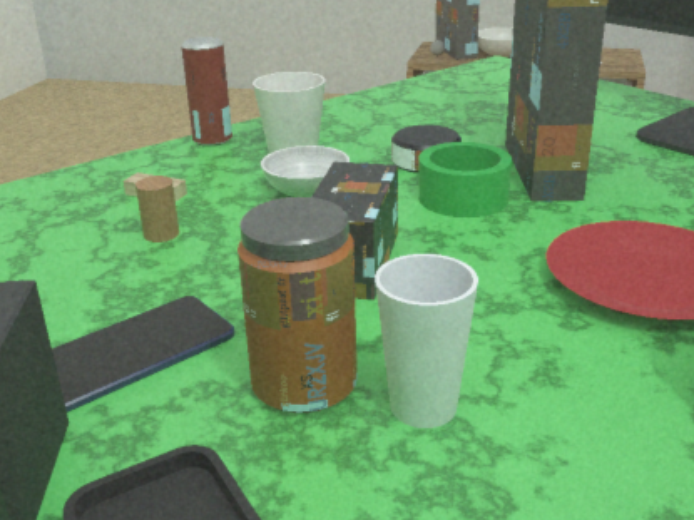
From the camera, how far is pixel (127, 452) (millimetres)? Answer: 527 mm
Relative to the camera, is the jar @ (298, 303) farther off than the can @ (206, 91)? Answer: No
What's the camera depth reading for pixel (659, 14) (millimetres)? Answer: 1012 mm
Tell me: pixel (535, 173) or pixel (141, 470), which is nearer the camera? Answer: Pixel (141, 470)
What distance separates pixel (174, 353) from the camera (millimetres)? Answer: 610 mm
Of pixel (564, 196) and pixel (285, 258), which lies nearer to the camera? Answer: Pixel (285, 258)
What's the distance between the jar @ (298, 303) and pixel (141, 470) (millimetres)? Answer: 140 mm
